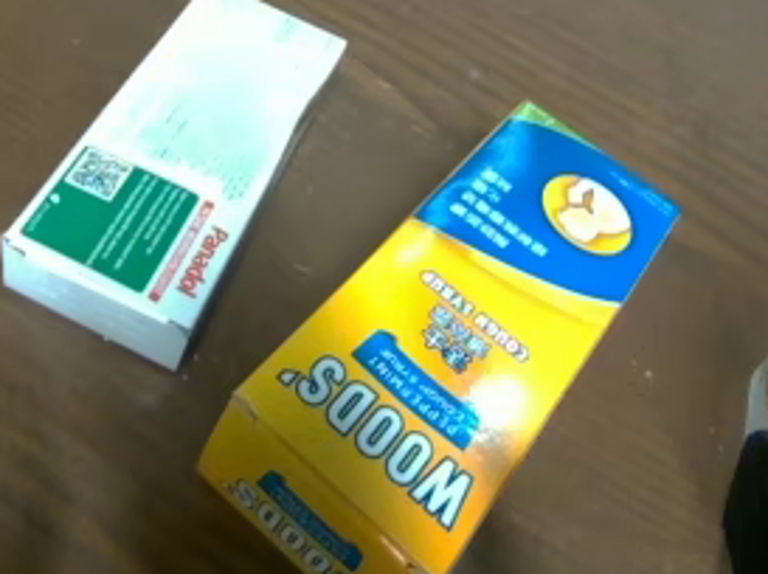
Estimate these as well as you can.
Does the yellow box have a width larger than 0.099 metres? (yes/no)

no

